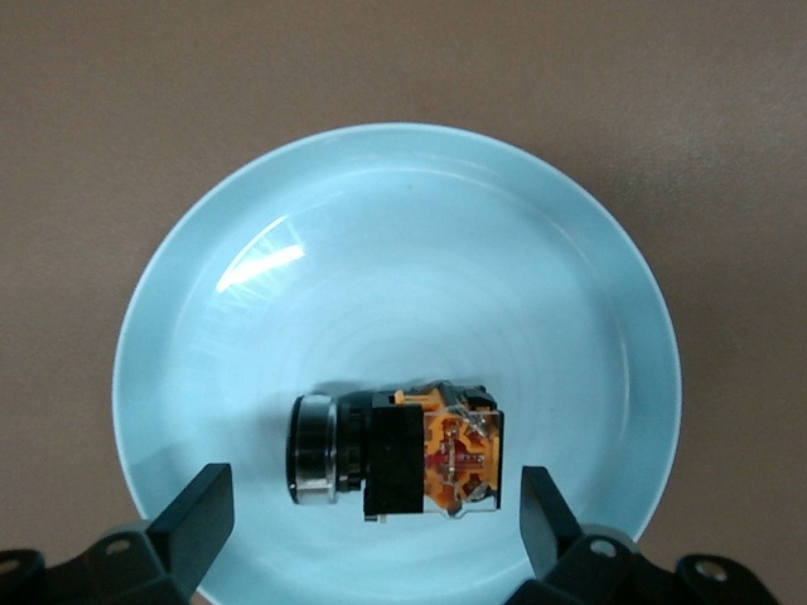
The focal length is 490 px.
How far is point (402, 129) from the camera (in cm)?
14.9
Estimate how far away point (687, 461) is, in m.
0.185
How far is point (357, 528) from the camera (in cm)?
18.2
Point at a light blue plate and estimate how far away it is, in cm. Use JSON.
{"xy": [382, 255], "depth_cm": 16.6}
